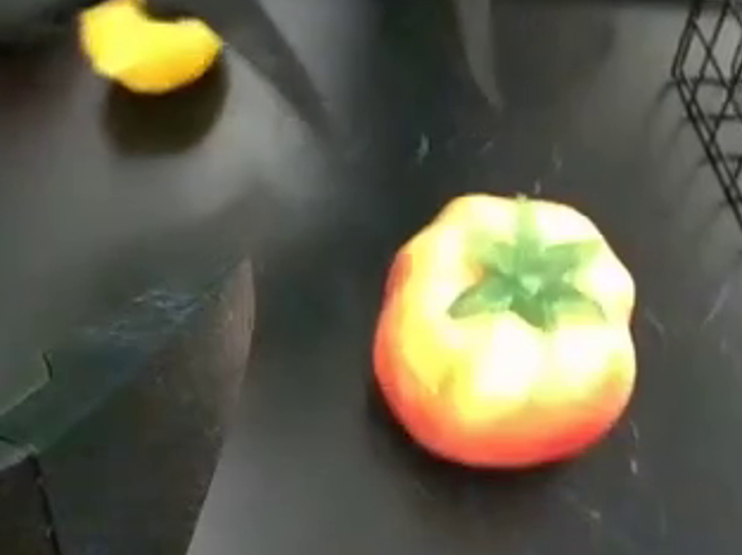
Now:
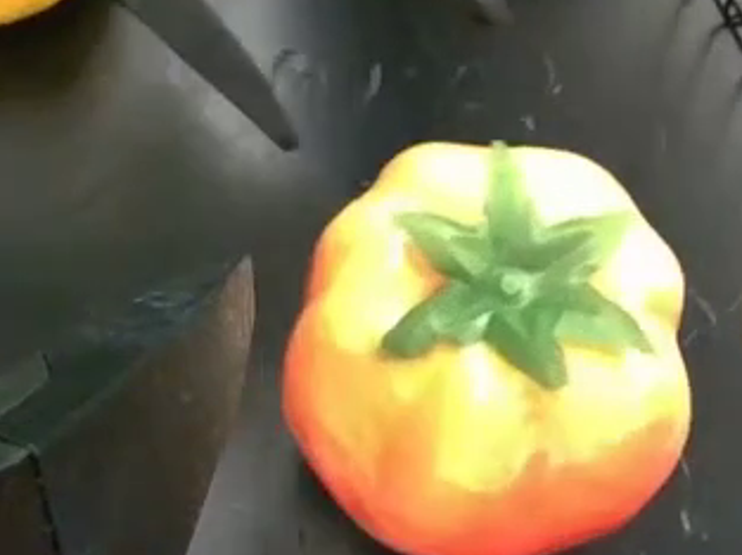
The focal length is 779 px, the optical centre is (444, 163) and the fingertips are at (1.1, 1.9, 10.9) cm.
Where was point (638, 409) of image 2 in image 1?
[601, 367]
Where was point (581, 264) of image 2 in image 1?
[569, 271]
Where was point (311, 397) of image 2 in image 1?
[398, 342]
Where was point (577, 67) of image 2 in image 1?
[574, 145]
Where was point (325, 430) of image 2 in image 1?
[406, 365]
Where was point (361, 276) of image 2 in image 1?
[432, 269]
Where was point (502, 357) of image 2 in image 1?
[524, 319]
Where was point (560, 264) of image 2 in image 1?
[556, 271]
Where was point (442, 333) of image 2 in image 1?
[485, 305]
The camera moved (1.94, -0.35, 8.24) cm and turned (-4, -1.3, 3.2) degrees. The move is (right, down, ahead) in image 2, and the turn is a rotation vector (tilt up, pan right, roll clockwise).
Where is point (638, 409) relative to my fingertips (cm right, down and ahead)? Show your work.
Match in image 1: (601, 367)
Lens distortion: small
With the camera's turn undone = (601, 367) rotated by (4, 1.3, -3.2) degrees = (626, 301)
Shift in y = 301 − 409 = -108 px
Pixels from centre = 301 − 163 = 138 px
Depth = (focal length × move down − pixels from centre × move ahead) ÷ shift = (779 × (-0.35) − 138 × 8.24) ÷ (-108) = (-272.65 − 1137.12) ÷ (-108) = -1409.77 ÷ (-108) = 13.1 cm
Right of the camera = (x − centre x) × depth ÷ focal length = (638 − 444) × 13.1 ÷ 779 = 3.3 cm
Down from the camera = (y − centre y) × depth ÷ focal length = (409 − 163) × 13.1 ÷ 779 = 4.1 cm
Offset = (right, down, depth) − fingertips = (3.3, 4.1, 13.1) − (1.1, 1.9, 10.9) = (2.2, 2.2, 2.2) cm
If I closed now, would that point be between the fingertips? no
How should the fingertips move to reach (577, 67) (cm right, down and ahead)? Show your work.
Match in image 1: (574, 145)
Lens distortion: small
With the camera's turn undone = (574, 145) rotated by (4, 1.3, -3.2) degrees = (590, 82)
Shift in y = 82 − 67 = 15 px
Pixels from centre = 82 − 163 = -81 px
Depth = (focal length × move down − pixels from centre × move ahead) ÷ shift = (779 × (-0.35) − (-81) × 8.24) ÷ 15 = (-272.65 − (-667.44)) ÷ 15 = 394.79 ÷ 15 = 26.3 cm
Right of the camera = (x − centre x) × depth ÷ focal length = (577 − 444) × 26.3 ÷ 779 = 4.5 cm
Down from the camera = (y − centre y) × depth ÷ focal length = (67 − 163) × 26.3 ÷ 779 = -3.2 cm
Offset = (right, down, depth) − fingertips = (4.5, -3.2, 26.3) − (1.1, 1.9, 10.9) = (3.4, -5.1, 15.4) cm
If I closed now, would that point be between the fingertips? no
